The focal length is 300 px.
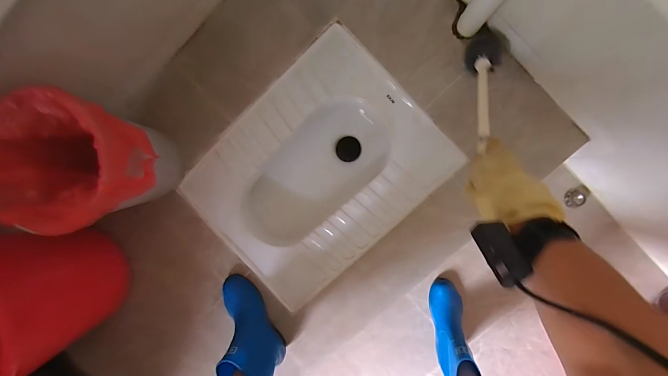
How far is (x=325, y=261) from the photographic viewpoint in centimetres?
73.7

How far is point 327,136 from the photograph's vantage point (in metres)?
0.808

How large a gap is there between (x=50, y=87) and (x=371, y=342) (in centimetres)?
96.7

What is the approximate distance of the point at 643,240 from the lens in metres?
0.797

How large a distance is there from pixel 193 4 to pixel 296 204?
53.0cm

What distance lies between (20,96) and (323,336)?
2.506 feet

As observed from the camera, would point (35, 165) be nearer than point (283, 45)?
Yes

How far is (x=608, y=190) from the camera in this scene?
2.546 feet

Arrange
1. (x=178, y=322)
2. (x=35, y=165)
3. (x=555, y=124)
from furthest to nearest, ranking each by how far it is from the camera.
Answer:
(x=178, y=322) > (x=555, y=124) > (x=35, y=165)

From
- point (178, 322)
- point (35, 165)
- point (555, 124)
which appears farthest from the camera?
point (178, 322)

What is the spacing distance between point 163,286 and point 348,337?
524 millimetres

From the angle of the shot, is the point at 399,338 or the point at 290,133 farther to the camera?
the point at 399,338

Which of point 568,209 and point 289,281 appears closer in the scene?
point 289,281

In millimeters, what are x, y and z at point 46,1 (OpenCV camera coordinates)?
(-464, -301, 487)

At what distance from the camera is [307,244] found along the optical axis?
74.4cm

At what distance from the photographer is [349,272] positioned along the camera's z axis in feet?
2.404

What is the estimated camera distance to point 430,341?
895mm

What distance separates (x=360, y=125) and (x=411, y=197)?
24.6 cm

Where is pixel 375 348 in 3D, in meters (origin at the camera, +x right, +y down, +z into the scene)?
(0.126, 0.493, 0.926)

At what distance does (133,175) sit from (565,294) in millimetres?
639

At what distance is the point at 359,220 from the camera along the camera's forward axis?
0.733 m

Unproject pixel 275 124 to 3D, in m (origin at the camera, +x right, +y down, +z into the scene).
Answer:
(-0.144, -0.157, 0.745)

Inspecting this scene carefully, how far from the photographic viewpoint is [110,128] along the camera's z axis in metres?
0.528
